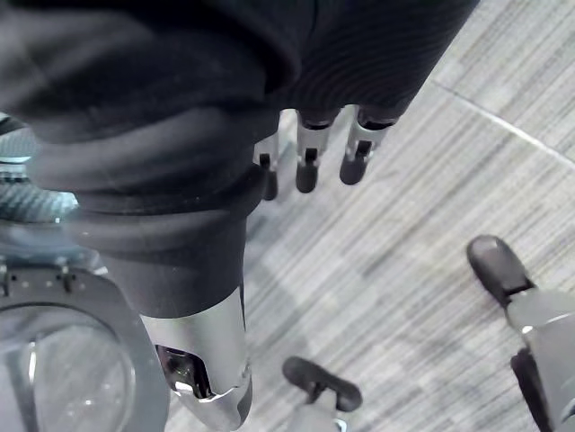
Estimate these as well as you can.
Depth of the spot at (x=369, y=55) from the viewer? Approximately 7 centimetres.
Depth of the spot at (x=296, y=97) from the viewer? Approximately 8 centimetres.
Depth of the spot at (x=23, y=184) from the viewer? Approximately 42 centimetres.
